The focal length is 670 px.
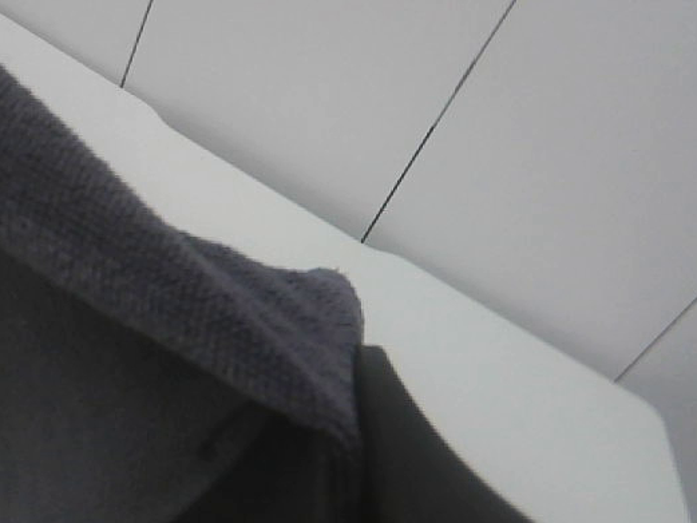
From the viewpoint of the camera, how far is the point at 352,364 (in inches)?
4.26

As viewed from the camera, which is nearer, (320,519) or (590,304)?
(320,519)

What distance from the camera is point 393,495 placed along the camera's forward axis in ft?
0.246

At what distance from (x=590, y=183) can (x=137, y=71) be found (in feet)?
1.706

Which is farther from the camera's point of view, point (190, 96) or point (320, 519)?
point (190, 96)

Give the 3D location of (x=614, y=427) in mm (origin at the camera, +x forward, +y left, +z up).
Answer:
(754, -291, -181)

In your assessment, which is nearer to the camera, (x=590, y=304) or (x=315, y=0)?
(x=315, y=0)

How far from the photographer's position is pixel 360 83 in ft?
2.271

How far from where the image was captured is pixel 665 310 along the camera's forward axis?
0.712 m

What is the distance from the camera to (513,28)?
62.2 cm

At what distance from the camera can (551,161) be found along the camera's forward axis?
671mm

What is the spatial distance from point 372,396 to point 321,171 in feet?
2.225

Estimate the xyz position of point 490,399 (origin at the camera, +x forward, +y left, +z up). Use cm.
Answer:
(69.7, -14.5, -14.0)

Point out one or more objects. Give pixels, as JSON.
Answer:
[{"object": "towel", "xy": [113, 273]}]

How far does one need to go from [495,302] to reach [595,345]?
0.383 ft

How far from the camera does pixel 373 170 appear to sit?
2.438ft

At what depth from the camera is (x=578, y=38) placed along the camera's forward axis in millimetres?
608

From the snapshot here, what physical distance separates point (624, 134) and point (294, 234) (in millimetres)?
351
